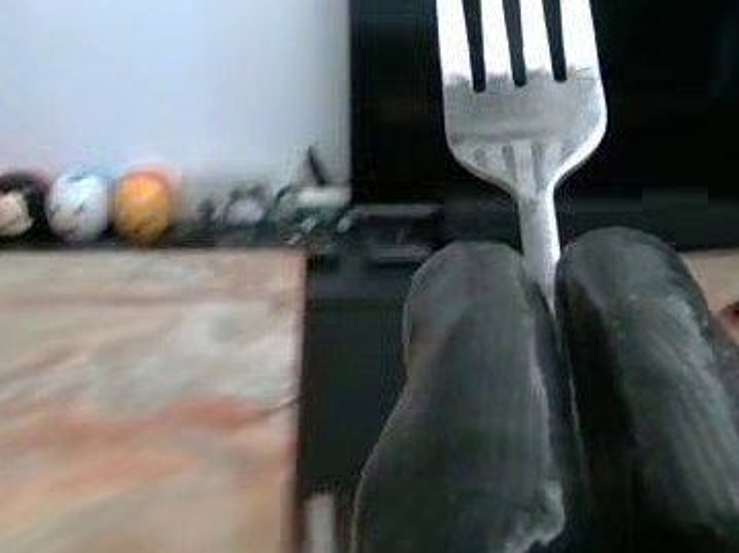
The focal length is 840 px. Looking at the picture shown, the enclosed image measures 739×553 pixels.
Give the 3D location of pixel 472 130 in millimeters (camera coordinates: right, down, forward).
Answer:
(15, -20, 117)

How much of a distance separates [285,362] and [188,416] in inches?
3.89

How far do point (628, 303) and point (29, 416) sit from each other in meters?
0.54

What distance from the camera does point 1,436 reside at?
0.53 meters

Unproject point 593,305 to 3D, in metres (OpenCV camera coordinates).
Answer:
(0.022, 0.003, 0.080)

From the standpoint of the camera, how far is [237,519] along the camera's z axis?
440 mm

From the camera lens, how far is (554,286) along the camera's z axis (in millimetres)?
93

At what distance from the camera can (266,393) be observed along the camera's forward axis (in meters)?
0.58

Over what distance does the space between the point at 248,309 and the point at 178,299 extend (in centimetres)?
7.4

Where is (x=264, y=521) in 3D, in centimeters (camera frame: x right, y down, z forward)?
(-5.4, 12.9, 43.8)

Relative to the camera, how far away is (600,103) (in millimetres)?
116

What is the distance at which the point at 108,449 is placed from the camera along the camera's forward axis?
0.51 m

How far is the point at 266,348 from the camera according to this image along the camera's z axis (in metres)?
0.66

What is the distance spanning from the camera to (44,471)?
486mm

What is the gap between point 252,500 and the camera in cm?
45.7

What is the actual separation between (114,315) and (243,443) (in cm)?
26.5
